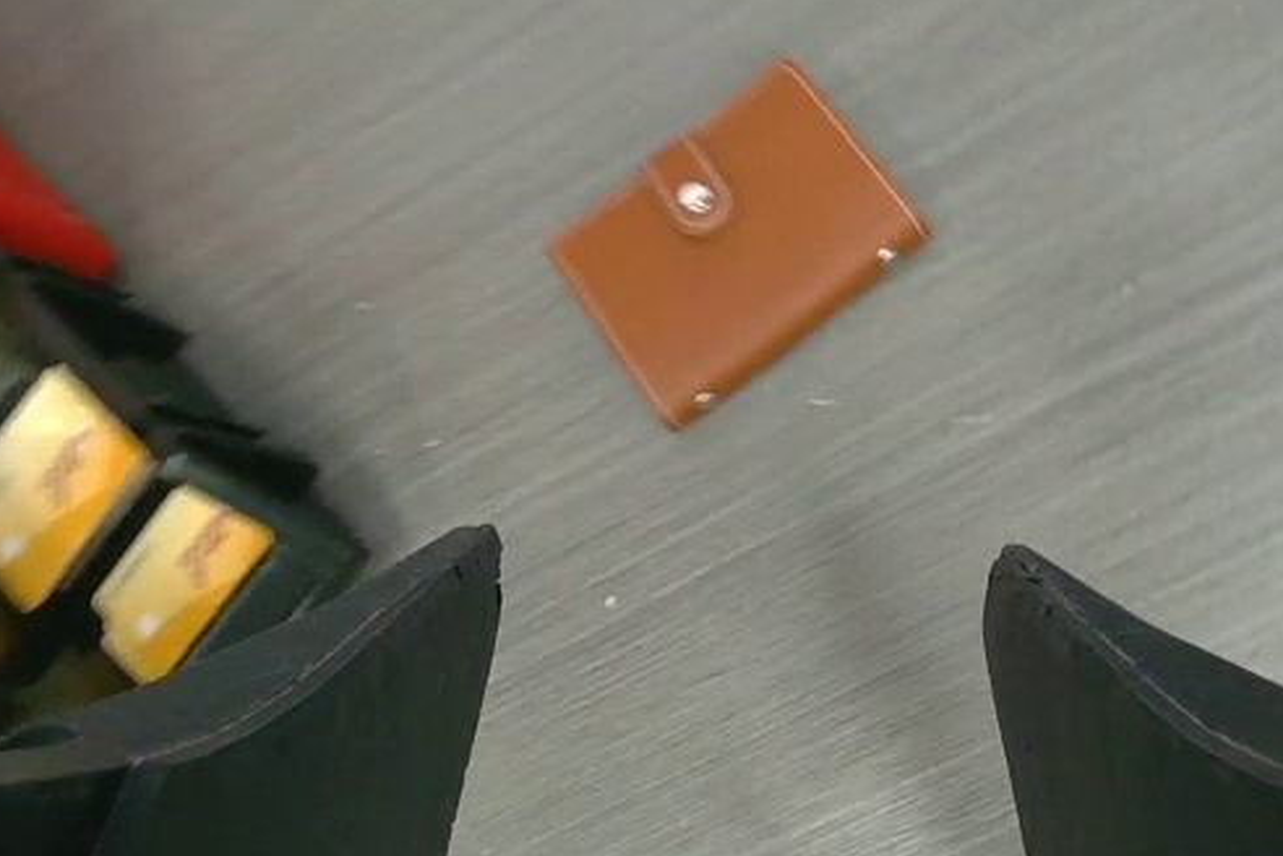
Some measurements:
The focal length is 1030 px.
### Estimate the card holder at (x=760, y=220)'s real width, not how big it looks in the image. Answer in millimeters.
That'd be about 102 millimeters.

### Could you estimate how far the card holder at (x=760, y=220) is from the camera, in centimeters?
Its depth is about 32.4 centimeters.

